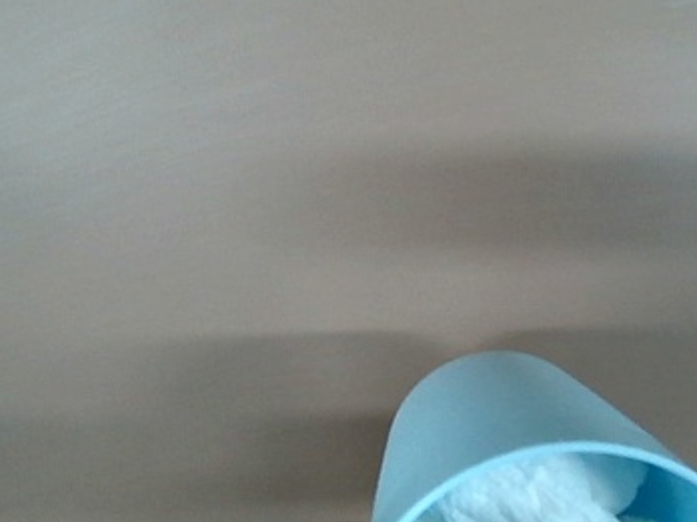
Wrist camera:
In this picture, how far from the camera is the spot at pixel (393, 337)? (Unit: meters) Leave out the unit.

0.242

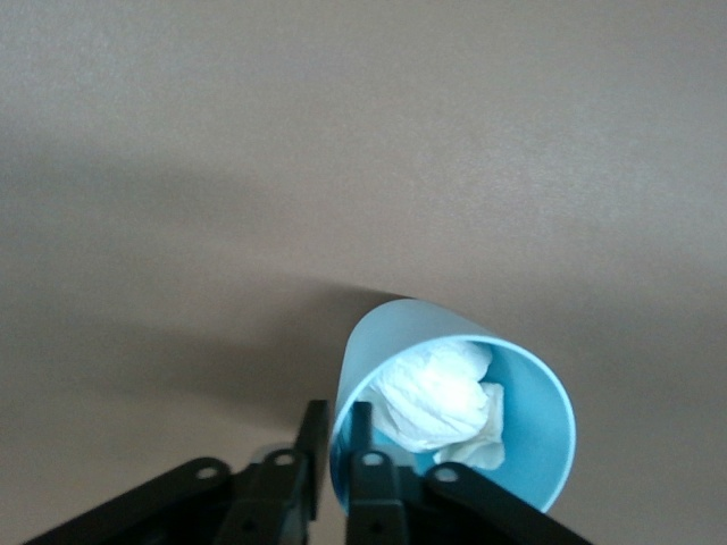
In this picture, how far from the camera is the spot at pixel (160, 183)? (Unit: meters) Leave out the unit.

0.181

